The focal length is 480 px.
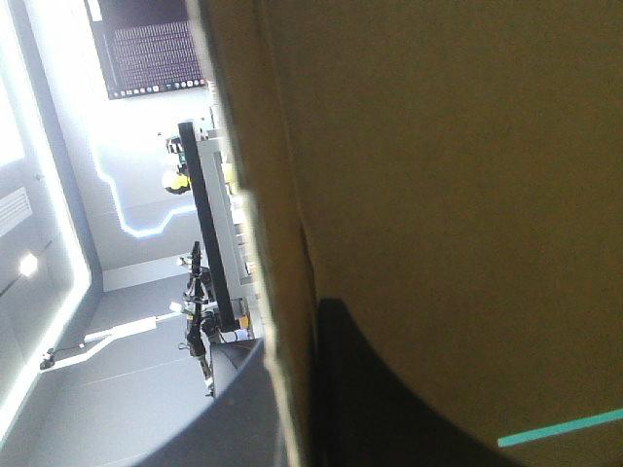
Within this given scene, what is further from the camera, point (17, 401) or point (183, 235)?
point (183, 235)

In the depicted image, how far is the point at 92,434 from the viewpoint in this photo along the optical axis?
3574 millimetres

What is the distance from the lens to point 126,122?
420.8 cm

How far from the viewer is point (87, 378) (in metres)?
3.97

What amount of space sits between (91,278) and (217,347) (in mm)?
2435

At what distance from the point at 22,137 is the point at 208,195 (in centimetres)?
238.9

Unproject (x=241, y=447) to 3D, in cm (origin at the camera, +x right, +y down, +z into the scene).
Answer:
(-0.8, 3.0, 6.2)

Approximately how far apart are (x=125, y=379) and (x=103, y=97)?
2.36 m

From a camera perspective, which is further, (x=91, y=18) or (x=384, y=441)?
(x=91, y=18)

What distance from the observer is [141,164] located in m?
4.35

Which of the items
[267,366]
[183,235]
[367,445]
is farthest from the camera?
[183,235]

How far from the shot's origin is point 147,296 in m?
4.57

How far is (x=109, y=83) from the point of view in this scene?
4075 mm

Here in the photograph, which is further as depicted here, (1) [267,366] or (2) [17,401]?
(2) [17,401]

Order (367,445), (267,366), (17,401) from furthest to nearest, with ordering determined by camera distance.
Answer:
(17,401) > (267,366) > (367,445)

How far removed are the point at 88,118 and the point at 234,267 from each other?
8.087 feet

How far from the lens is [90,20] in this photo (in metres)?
3.90

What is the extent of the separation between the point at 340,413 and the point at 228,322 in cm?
256.2

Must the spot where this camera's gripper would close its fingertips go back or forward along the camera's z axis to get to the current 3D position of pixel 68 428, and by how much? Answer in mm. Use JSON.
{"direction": "forward", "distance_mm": 3495}

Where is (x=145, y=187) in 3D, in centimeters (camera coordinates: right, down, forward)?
(-148.0, -20.4, 441.2)

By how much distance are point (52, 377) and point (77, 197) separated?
59.80 inches

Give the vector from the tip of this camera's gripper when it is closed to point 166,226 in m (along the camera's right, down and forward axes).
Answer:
(-1.334, 0.127, 4.450)

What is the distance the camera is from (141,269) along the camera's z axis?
4602 millimetres

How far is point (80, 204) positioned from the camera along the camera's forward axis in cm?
430.1

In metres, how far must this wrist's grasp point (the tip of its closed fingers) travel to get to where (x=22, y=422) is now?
4.41

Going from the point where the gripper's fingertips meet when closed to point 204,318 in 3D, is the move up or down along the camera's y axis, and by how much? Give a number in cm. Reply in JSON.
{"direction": "down", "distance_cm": 58.9}

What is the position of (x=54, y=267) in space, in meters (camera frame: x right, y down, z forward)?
(-2.124, 0.483, 4.073)
